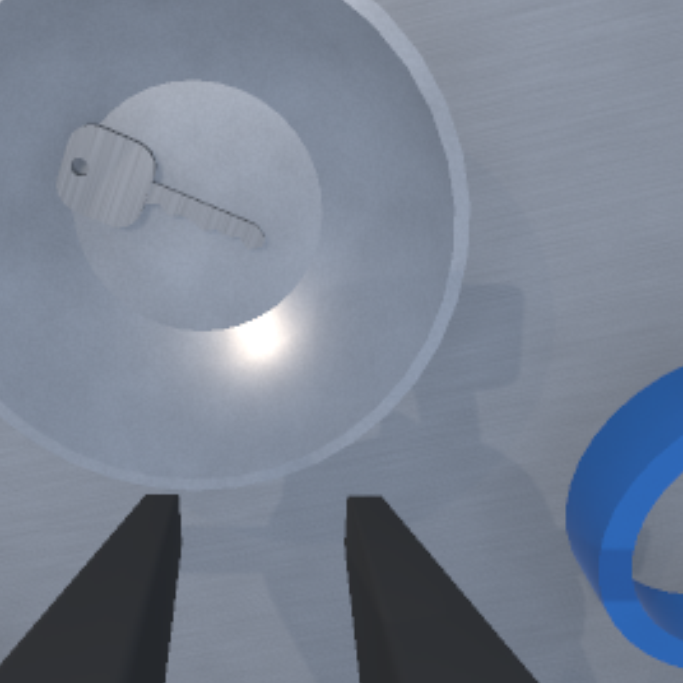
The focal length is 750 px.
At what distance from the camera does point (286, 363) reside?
184 mm

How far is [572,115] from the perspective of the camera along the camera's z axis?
7.20 inches

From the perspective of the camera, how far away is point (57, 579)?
218mm

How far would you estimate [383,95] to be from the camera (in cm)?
15.3

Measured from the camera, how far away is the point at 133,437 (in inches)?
6.78

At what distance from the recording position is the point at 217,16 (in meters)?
0.153
